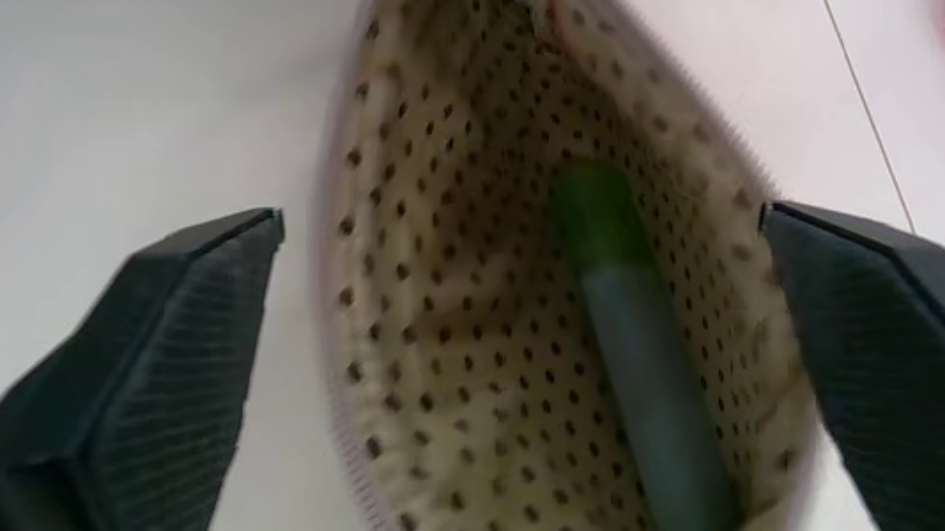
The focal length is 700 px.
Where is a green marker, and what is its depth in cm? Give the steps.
Location: (584, 222)
Edges: (607, 374), (684, 349)
Span in the image = sqrt((684 - 607)^2 + (374 - 349)^2) = 81 px
Real span ≈ 2.1 cm
Distance from the camera = focal length * real span / span in the image = 700 * 2.1 / 81 = 18.1 cm
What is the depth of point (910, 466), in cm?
7.0
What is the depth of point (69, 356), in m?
0.061
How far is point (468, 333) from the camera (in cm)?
19.0
